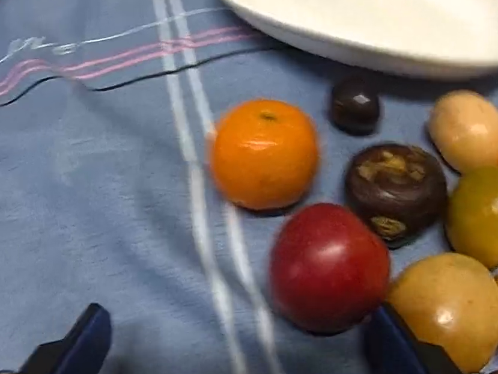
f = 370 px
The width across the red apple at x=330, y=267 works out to four centimetres.
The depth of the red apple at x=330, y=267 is ten centimetres.
